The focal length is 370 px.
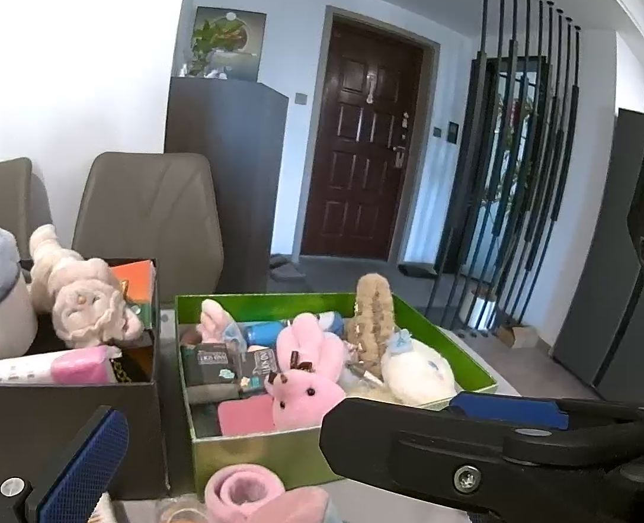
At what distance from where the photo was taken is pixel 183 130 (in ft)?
3.45

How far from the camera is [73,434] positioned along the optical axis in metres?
0.16

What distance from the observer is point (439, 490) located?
6.1cm

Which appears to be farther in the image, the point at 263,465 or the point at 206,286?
the point at 206,286

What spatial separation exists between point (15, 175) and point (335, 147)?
2411mm

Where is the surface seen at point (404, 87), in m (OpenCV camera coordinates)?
(0.757, -1.536, 2.934)

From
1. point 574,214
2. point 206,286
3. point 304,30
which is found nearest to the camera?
point 206,286

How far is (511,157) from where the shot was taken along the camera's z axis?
1840 millimetres

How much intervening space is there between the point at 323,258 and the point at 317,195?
542 millimetres

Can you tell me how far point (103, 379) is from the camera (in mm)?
167

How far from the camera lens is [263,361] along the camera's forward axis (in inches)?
12.59

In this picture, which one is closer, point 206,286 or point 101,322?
point 101,322

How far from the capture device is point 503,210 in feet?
6.41

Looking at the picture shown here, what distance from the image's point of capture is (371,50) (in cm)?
270.4

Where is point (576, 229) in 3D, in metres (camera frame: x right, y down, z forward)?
(1.693, -0.256, 2.005)

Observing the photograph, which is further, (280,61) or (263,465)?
(280,61)

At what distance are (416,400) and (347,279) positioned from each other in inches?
97.54

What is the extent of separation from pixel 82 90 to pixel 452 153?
299.6cm

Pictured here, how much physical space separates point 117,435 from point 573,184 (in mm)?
2662

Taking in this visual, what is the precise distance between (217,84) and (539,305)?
7.950 feet

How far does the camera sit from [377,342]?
38.7 cm

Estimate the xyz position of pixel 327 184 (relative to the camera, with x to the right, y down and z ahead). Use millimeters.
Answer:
(50, -631, 2966)

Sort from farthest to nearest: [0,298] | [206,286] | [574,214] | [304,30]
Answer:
[304,30]
[574,214]
[206,286]
[0,298]
